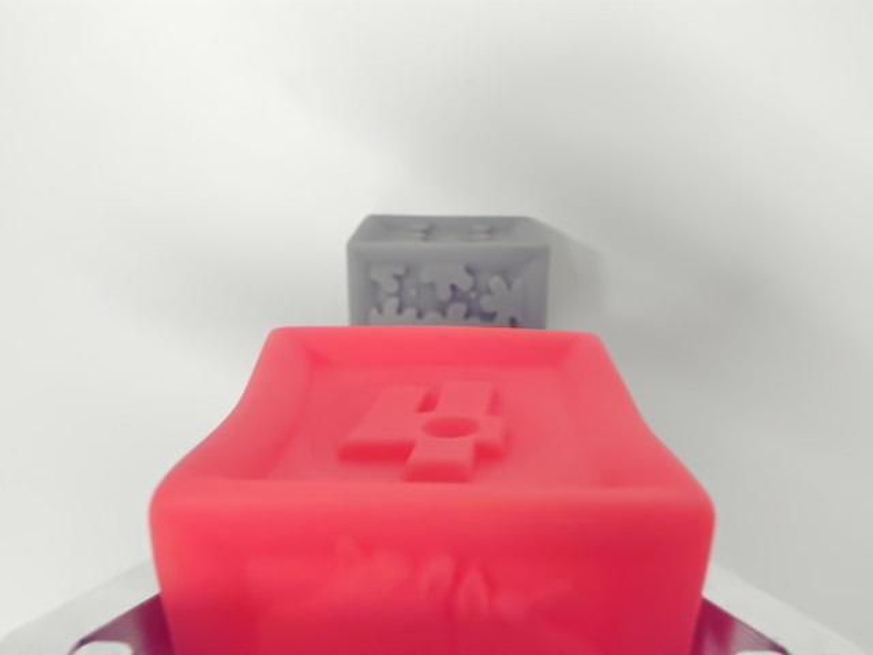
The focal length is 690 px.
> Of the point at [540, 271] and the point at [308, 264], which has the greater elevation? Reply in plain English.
The one that's higher is the point at [540, 271].
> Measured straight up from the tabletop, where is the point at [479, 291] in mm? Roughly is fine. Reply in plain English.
Measured up from the tabletop, the point at [479, 291] is at 51 millimetres.
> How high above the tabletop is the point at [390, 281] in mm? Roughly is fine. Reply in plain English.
Relative to the tabletop, the height of the point at [390, 281] is 51 millimetres.
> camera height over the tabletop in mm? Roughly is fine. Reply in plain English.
The lens's height over the tabletop is 236 millimetres.
